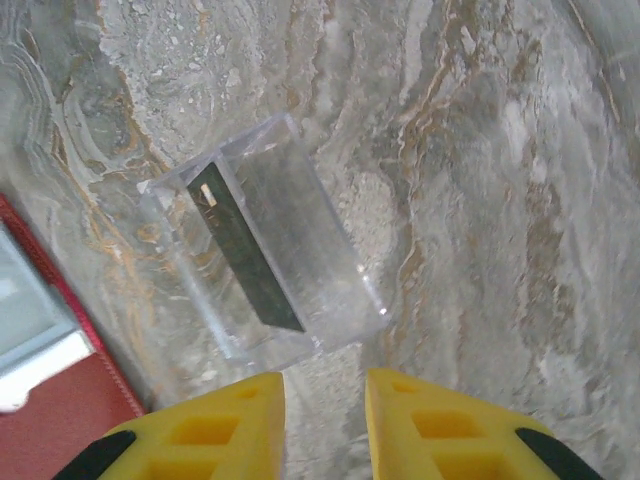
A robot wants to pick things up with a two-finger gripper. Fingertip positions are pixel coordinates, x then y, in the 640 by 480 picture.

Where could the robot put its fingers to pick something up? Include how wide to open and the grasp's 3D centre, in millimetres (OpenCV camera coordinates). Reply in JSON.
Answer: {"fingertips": [[216, 265], [282, 230]], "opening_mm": 37, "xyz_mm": [-36, 4, 196]}

